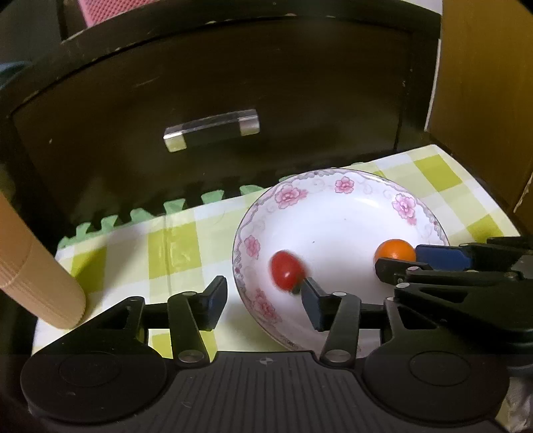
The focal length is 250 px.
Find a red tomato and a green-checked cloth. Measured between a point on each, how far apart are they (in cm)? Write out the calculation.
Red tomato: pixel (287, 271), depth ≈ 18.2 cm
Green-checked cloth: pixel (154, 259), depth ≈ 23.1 cm
Offset in the image plane ≈ 12.8 cm
Depth offset = 23.1 - 18.2 = 4.9 cm
Straight-line distance = √(offset in the image plane² + depth offset²) = √(12.8² + 4.9²) = 13.7 cm
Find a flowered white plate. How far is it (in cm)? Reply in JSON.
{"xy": [332, 217], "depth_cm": 23.6}
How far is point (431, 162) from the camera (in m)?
0.277
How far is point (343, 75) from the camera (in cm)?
21.2
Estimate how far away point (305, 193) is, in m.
0.241
